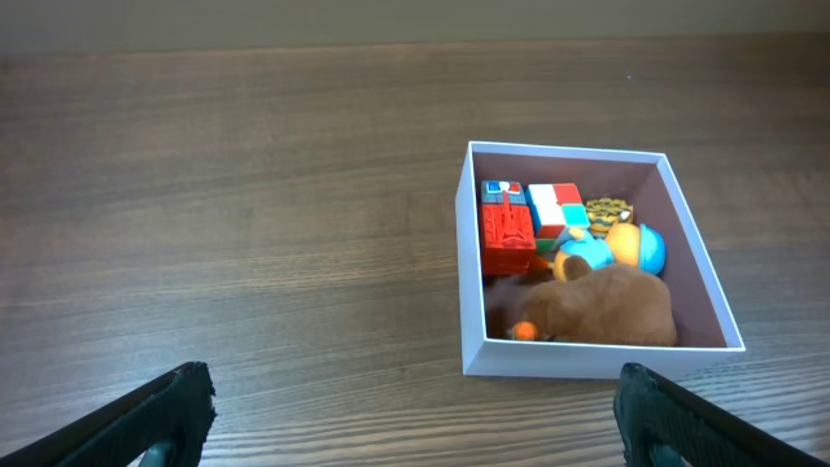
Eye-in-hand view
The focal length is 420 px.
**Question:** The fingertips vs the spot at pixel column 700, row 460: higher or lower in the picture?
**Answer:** The fingertips are higher in the picture.

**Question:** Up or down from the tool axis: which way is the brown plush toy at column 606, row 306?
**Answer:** In the gripper frame, pointing straight at the brown plush toy at column 606, row 306 requires the gripper to move down.

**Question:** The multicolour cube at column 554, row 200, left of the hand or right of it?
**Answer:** For the multicolour cube at column 554, row 200, it's right.

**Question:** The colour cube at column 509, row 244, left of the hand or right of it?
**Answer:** For the colour cube at column 509, row 244, it's right.

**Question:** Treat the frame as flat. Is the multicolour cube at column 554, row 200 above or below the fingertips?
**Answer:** In the frame, the multicolour cube at column 554, row 200 is above the fingertips.

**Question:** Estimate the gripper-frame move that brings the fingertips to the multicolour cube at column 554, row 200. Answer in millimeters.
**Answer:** It's 135 millimeters to the right, 78 millimeters down and 312 millimeters forward in the gripper's frame.

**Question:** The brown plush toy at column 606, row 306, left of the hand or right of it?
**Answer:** For the brown plush toy at column 606, row 306, it's right.

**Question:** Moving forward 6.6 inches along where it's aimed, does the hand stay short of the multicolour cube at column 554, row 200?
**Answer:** yes

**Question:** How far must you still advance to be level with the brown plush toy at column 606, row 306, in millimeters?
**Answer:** 189 millimeters in the pointing direction.

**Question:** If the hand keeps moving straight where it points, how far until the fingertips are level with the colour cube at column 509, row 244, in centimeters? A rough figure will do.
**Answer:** 25 centimeters along the approach axis.

